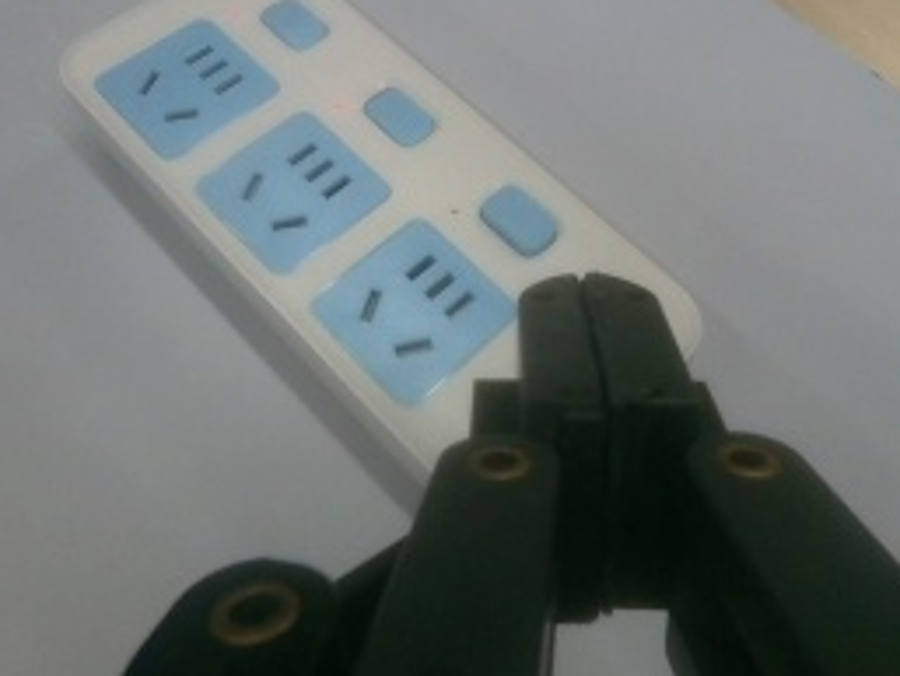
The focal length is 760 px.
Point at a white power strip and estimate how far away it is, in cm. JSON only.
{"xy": [369, 208], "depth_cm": 17.8}
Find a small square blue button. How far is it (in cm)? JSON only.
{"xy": [523, 222], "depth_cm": 17.9}
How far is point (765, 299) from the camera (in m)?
0.210
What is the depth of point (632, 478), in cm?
8.2
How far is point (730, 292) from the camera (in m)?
0.210
